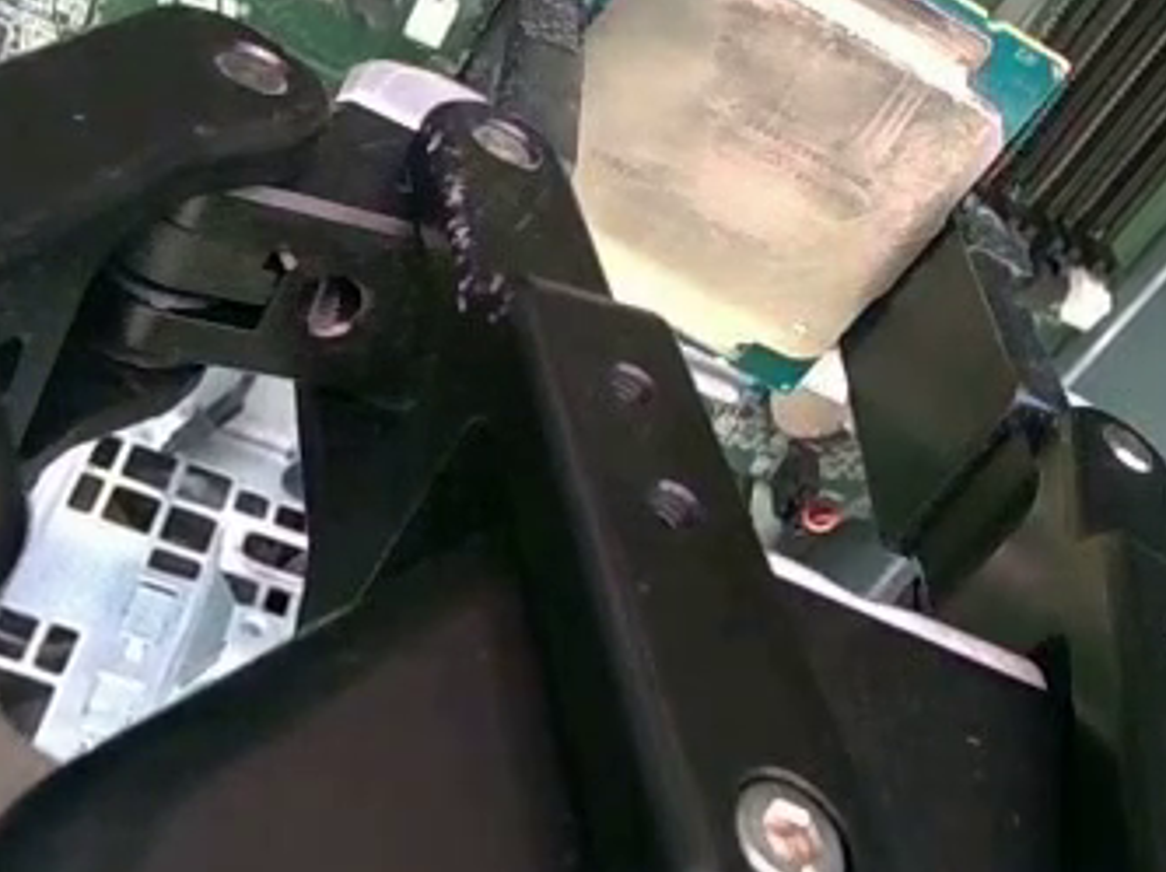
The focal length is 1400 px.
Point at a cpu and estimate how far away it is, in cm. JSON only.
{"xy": [779, 152], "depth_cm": 14.2}
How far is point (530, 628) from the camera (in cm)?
7.4
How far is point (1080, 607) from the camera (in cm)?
9.8
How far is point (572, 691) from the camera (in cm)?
6.9
